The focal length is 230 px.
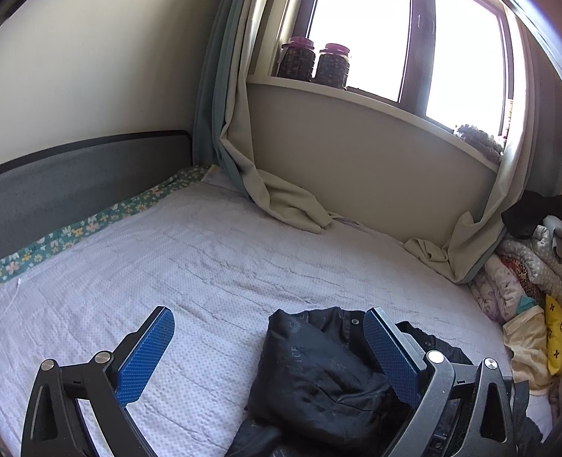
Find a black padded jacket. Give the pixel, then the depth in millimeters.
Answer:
(311, 371), 270 millimeters

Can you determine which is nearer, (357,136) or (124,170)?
(124,170)

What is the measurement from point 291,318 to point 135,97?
86.0 centimetres

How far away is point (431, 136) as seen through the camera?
75.0cm

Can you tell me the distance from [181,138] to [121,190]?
0.403 meters

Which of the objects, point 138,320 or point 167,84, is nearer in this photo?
point 138,320

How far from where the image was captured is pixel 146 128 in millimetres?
721

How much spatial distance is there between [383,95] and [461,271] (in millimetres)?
867

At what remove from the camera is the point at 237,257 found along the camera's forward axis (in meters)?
0.571

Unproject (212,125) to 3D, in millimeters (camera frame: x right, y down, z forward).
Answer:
(-274, -429, 848)

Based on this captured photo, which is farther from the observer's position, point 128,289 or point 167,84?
point 167,84

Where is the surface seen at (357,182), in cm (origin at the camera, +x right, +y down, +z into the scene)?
(32.3, -19.5, 91.1)

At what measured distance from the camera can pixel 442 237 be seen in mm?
874

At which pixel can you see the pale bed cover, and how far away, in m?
(162,259), 0.488 m

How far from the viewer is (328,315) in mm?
411

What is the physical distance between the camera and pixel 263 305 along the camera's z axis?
17.68 inches

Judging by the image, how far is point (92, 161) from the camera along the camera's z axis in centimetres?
51.0

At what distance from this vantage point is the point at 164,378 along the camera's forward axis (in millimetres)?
246

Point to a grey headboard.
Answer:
[50,184]

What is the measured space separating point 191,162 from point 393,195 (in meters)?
0.945
